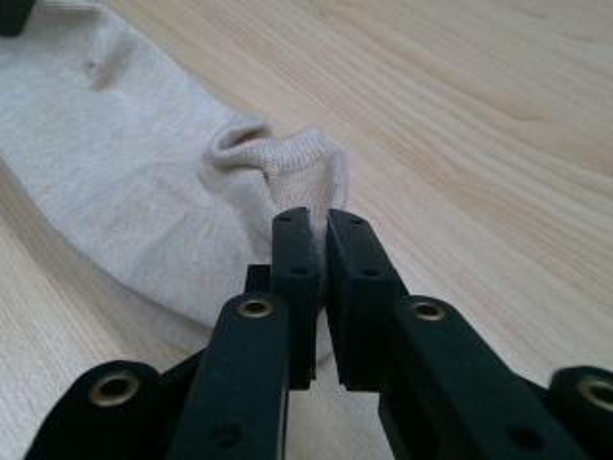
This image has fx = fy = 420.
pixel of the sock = <98, 163>
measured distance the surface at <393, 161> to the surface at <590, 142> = 0.10m
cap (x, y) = no cap visible
